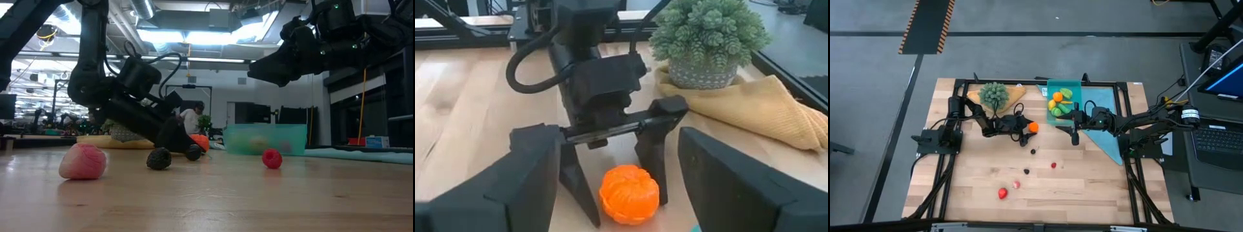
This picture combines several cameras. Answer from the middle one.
<question>lateral offset of the pumpkin near <628, 194> from the gripper fingers?</question>
<answer>2.2 cm to the right</answer>
<question>What is the depth value of the pumpkin near <628, 194>?</question>
<answer>26.1 cm</answer>
<question>Given the wrist camera frame, should the end effector be moved up or down to point directly at the pumpkin near <628, 194>?</question>
<answer>Down</answer>
